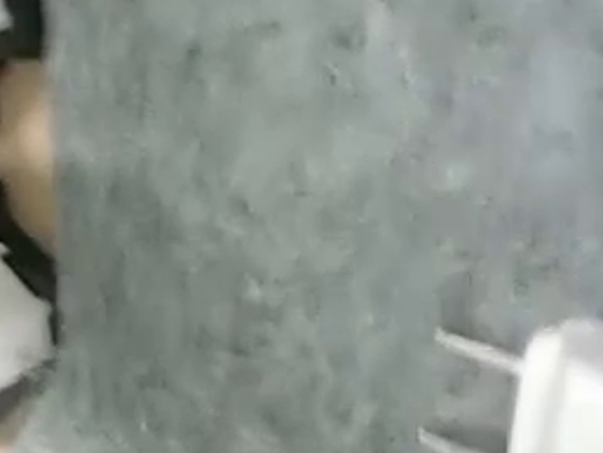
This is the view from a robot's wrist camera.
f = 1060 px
pixel <411, 120> z-depth (millimeters): 131
viewer distance to pixel <263, 165> (millimeters): 151
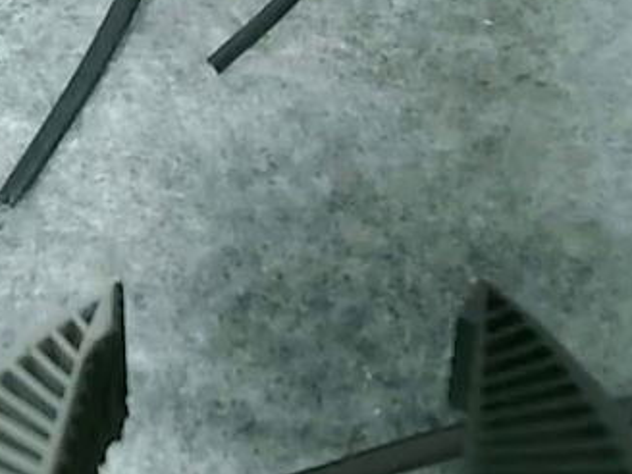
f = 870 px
pixel <519, 374> z-depth (millimeters): 107
viewer distance to pixel <486, 442> (millimeters): 96
